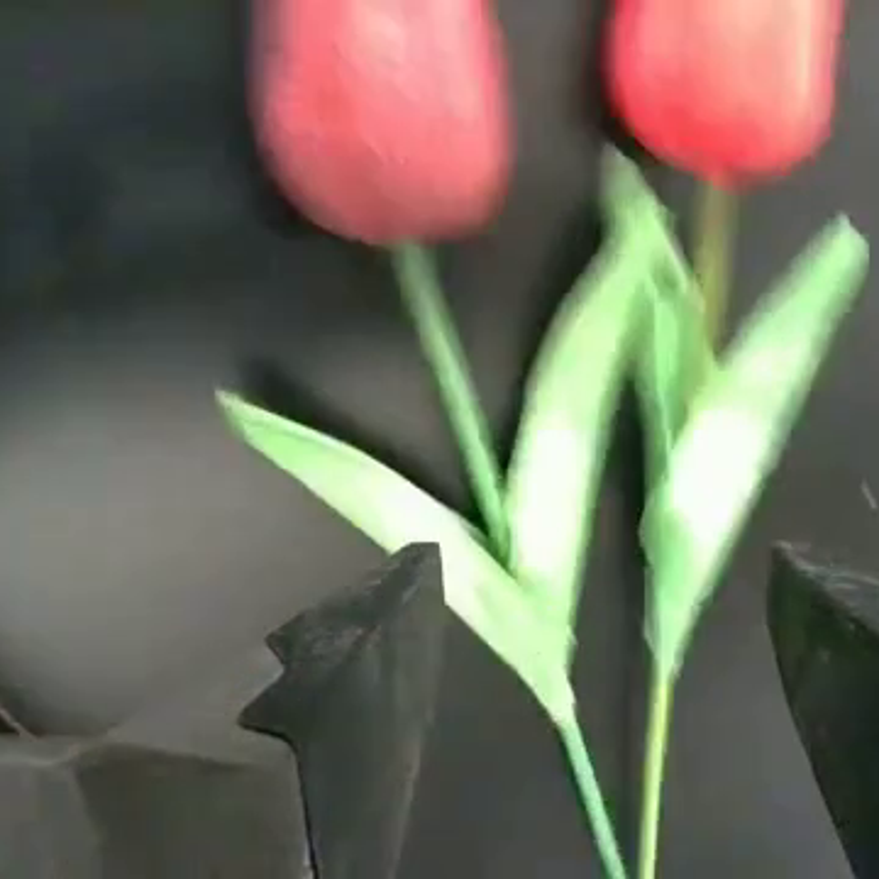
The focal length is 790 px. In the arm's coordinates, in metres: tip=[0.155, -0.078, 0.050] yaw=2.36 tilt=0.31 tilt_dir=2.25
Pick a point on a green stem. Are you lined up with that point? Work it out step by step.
Green stem: pixel (408, 255)
Spot straight below the gripper: (489, 418)
Offset right in the picture: about -0.016 m
Offset up in the picture: about 0.036 m
Picture right, in the arm's axes = (cos(yaw), sin(yaw)) = (cos(2.36), sin(2.36)) = (-0.710, 0.704)
Picture up, in the arm's axes = (-sin(yaw), cos(yaw)) = (-0.704, -0.710)
Move = offset right * picture right + offset up * picture up = -0.016 * (-0.710, 0.704) + 0.036 * (-0.704, -0.710) = (-0.014, -0.037) m
New position = tip + move = (0.155, -0.078) + (-0.014, -0.037) = (0.141, -0.115) m
Length of the move = sqrt((-0.014)^2 + (-0.037)^2) = 0.040 m
Lined up (within 0.02 m)? 0.040 >= 0.02, so no
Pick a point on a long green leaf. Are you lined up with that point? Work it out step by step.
Long green leaf: pixel (750, 399)
Spot straight below the gripper: (489, 418)
Offset right in the picture: about 0.061 m
Offset up in the picture: about 0.000 m
Picture right, in the arm's axes = (cos(yaw), sin(yaw)) = (cos(2.36), sin(2.36)) = (-0.710, 0.704)
Picture up, in the arm's axes = (-sin(yaw), cos(yaw)) = (-0.704, -0.710)
Move = offset right * picture right + offset up * picture up = 0.061 * (-0.710, 0.704) + 0.000 * (-0.704, -0.710) = (-0.043, 0.043) m
New position = tip + move = (0.155, -0.078) + (-0.043, 0.043) = (0.112, -0.035) m
Length of the move = sqrt((-0.043)^2 + 0.043^2) = 0.061 m
Lined up (within 0.02 m)? 0.061 >= 0.02, so no
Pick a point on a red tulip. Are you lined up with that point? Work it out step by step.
Red tulip: pixel (382, 113)
Spot straight below the gripper: (489, 418)
Offset right in the picture: about -0.021 m
Offset up in the picture: about 0.061 m
Picture right, in the arm's axes = (cos(yaw), sin(yaw)) = (cos(2.36), sin(2.36)) = (-0.710, 0.704)
Picture up, in the arm's axes = (-sin(yaw), cos(yaw)) = (-0.704, -0.710)
Move = offset right * picture right + offset up * picture up = -0.021 * (-0.710, 0.704) + 0.061 * (-0.704, -0.710) = (-0.028, -0.058) m
New position = tip + move = (0.155, -0.078) + (-0.028, -0.058) = (0.127, -0.136) m
Length of the move = sqrt((-0.028)^2 + (-0.058)^2) = 0.064 m
Lined up (within 0.02 m)? 0.064 >= 0.02, so no
